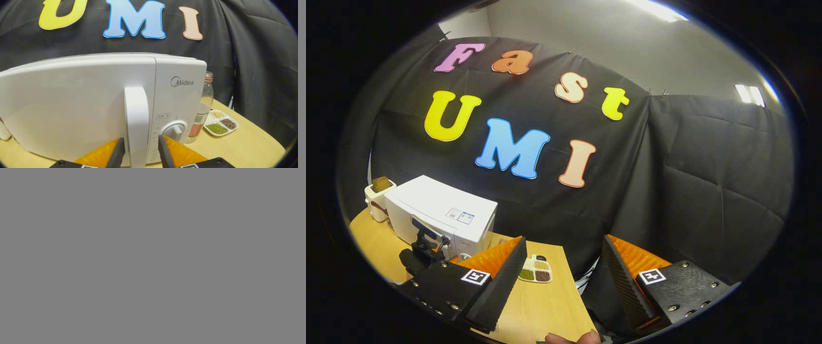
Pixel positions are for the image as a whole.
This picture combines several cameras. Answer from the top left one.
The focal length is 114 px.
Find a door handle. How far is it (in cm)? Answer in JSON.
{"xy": [137, 124], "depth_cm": 10.4}
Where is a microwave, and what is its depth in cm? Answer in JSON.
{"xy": [71, 106], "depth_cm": 12.0}
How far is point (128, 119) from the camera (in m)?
0.102
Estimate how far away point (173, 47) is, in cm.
66.8
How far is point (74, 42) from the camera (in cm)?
49.2
